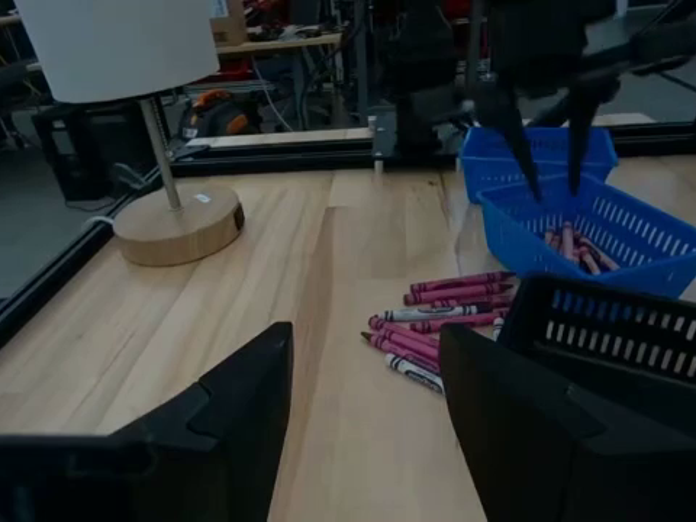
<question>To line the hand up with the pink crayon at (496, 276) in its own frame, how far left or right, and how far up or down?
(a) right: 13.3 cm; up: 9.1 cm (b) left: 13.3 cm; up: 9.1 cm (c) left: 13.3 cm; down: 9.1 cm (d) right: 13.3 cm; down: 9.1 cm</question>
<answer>(d) right: 13.3 cm; down: 9.1 cm</answer>
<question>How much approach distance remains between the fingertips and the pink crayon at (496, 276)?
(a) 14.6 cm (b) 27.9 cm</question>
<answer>(b) 27.9 cm</answer>
